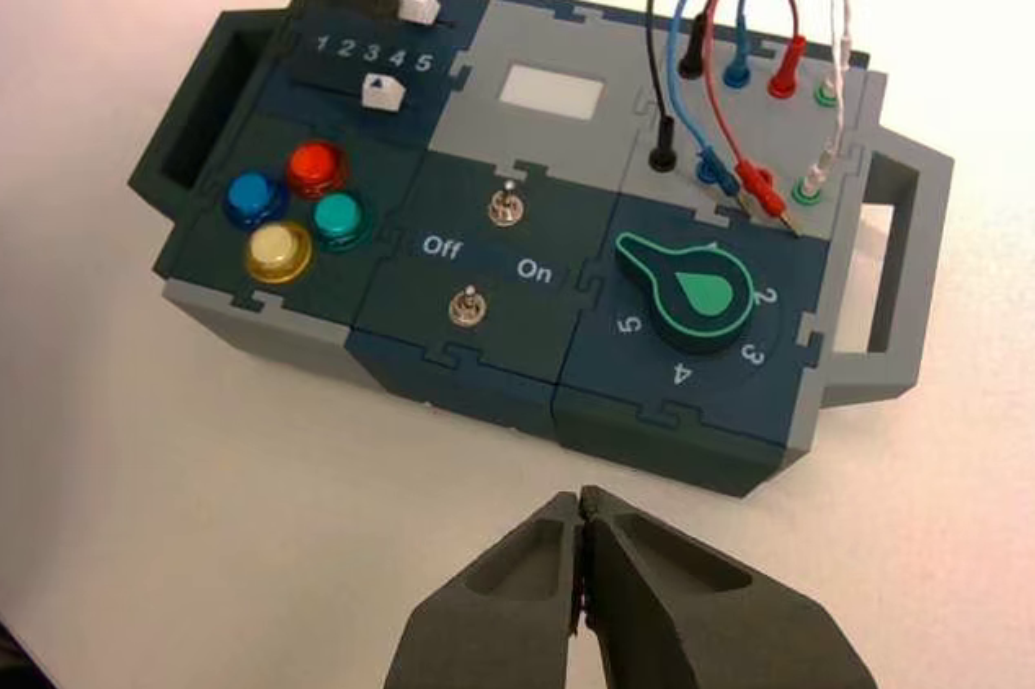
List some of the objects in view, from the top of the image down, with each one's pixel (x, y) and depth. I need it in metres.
1. black cable: [691, 66], 0.338 m
2. blue cable: [737, 75], 0.338 m
3. blue cable: [710, 168], 0.322 m
4. white cable: [815, 178], 0.308 m

